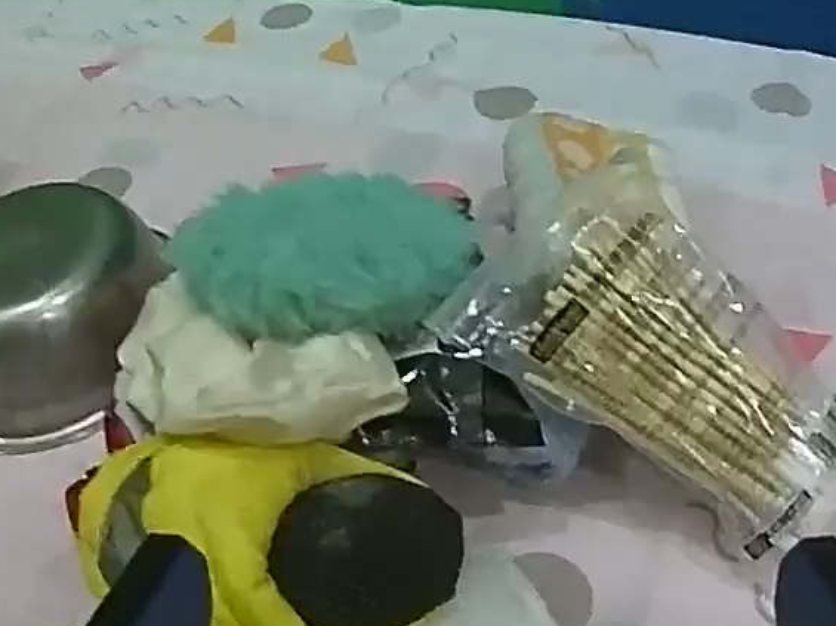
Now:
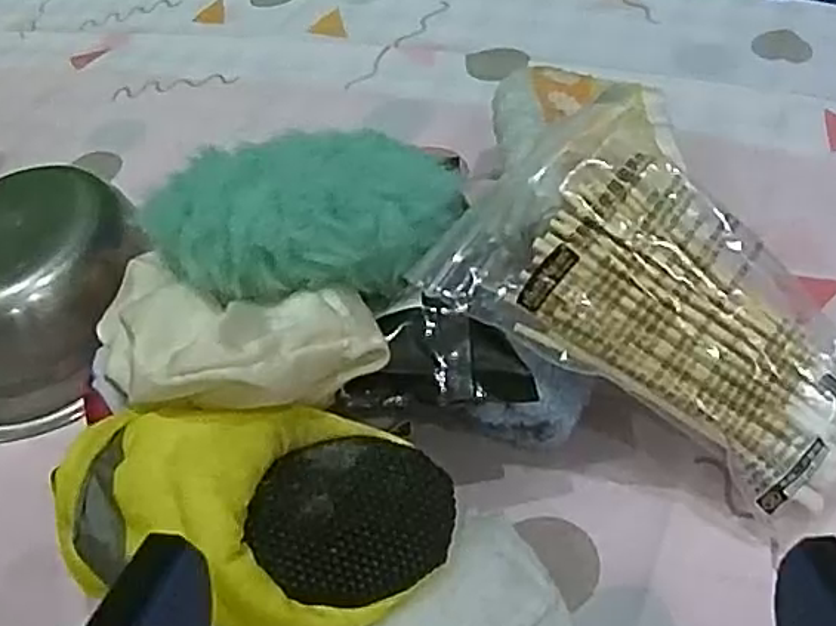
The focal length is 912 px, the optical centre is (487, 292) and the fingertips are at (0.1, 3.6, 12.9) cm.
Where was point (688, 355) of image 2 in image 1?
[686, 408]
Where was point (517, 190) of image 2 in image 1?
[531, 243]
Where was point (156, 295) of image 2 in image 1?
[182, 328]
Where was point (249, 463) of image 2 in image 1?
[272, 497]
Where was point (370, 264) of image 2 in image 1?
[390, 309]
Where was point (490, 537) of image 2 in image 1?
[494, 573]
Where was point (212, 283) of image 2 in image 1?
[239, 321]
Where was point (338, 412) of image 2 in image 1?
[354, 449]
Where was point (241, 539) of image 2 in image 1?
[265, 569]
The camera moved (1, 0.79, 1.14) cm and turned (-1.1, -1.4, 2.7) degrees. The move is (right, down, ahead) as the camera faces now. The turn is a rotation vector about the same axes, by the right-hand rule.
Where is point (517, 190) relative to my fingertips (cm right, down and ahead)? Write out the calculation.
In image 1: (531, 243)
Lens distortion: small
Corrected for the turn = (531, 243) rotated by (1.1, 1.4, -2.7) degrees = (551, 223)
Disparity in x = 551 - 517 = 34 px
Pixels from centre = 551 - 487 = 64 px
Depth = (focal length · move right - pixels from centre · move ahead) / disparity = (912 · 1 - 64 · 1.14) / 34 = (912 - 72.96) / 34 = 839.04 / 34 = 24.7 cm
Right of the camera = (x - centre x) · depth / focal length = (517 - 487) · 24.7 / 912 = 0.8 cm
Down from the camera = (y - centre y) · depth / focal length = (190 - 292) · 24.7 / 912 = -2.8 cm
Offset = (right, down, depth) - fingertips = (0.8, -2.8, 24.7) - (0.1, 3.6, 12.9) = (0.7, -6.4, 11.8) cm
Between the fingers? no
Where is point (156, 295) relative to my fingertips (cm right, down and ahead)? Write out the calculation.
In image 1: (182, 328)
Lens distortion: too large to triangulate
Depth by eye ≈ 21.2 cm
Right of the camera ≈ -8.1 cm
Down from the camera ≈ 0.1 cm
Offset = (right, down, depth) - fingertips = (-8.1, 0.1, 21.2) - (0.1, 3.6, 12.9) = (-8.2, -3.5, 8.3) cm
Between the fingers? no
